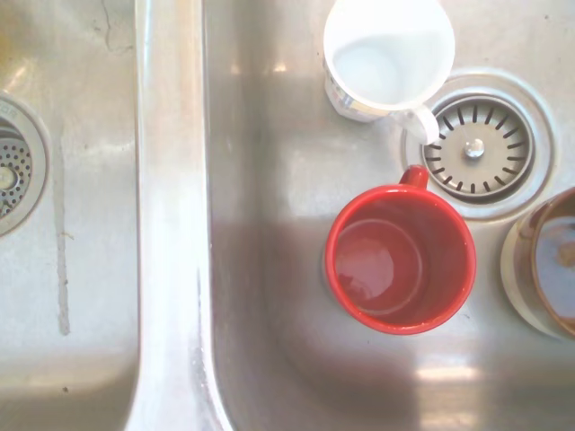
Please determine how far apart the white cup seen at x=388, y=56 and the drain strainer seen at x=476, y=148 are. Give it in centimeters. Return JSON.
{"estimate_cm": 10.2}

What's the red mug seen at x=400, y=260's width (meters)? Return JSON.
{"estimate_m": 0.096}

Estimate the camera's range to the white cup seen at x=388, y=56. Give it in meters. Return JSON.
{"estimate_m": 0.416}

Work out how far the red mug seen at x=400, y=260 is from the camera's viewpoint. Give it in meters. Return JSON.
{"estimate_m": 0.426}

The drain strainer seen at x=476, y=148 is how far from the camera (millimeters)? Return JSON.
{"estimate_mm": 433}

